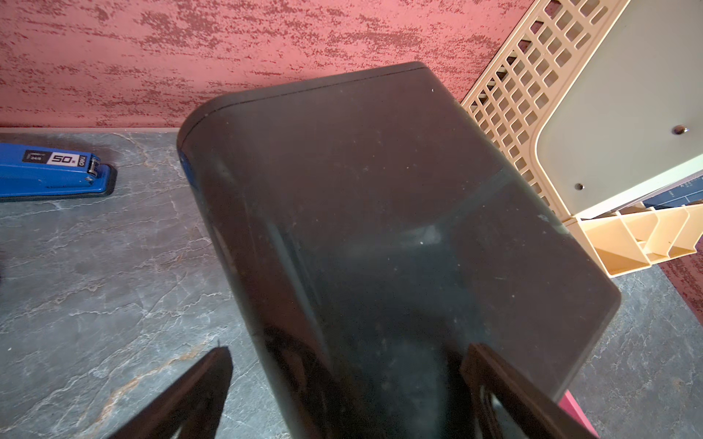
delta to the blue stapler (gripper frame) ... 268 mm left / 19 mm up / 165 mm forward
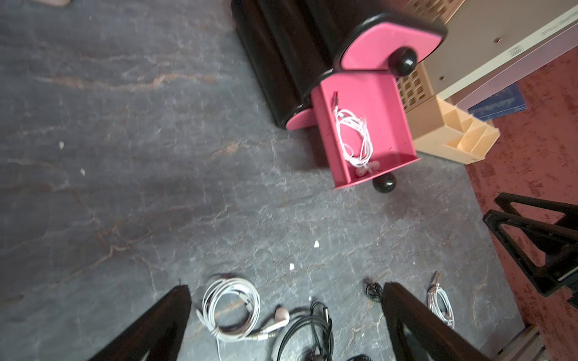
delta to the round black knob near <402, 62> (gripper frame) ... 129 mm right / 95 mm up / 194 mm forward
